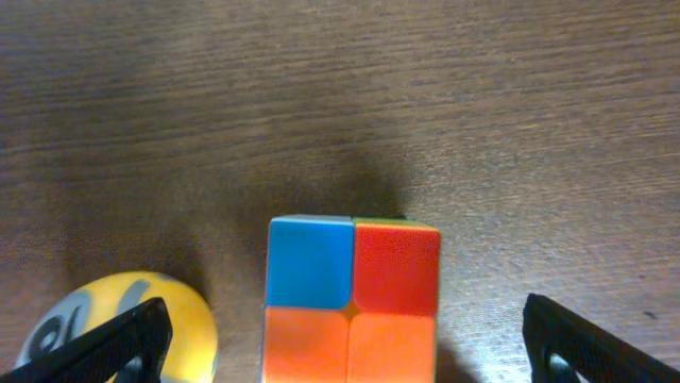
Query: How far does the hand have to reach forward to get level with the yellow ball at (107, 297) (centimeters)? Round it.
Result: approx. 1 centimeter
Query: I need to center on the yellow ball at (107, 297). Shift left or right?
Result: left
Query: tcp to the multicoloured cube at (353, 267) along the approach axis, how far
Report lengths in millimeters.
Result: approx. 8 millimeters
